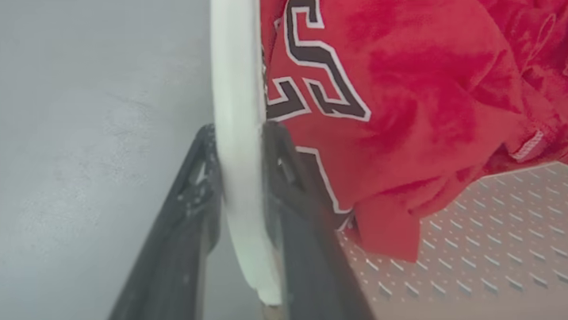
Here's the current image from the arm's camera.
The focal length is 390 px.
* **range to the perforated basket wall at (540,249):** 23 cm.
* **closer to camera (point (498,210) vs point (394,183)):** Point (394,183).
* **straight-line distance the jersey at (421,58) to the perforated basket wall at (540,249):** 13 cm.
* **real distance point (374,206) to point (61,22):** 23 cm.
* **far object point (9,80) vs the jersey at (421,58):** Point (9,80).
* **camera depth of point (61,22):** 24 cm.
